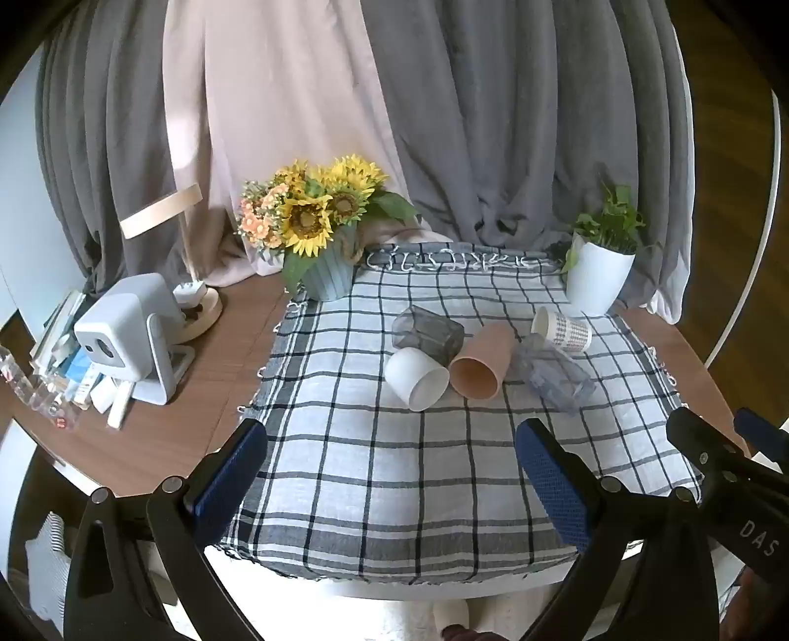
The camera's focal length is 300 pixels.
What's the distance to the checked cloth from the camera position? Measure in meters. 0.308 m
Between the pink cup at (475, 357) and the checked cloth at (368, 488), what's the distance? Measure in meters. 0.200 m
What would you say the width of the white cup at (417, 379) is? Measure in meters. 0.084 m
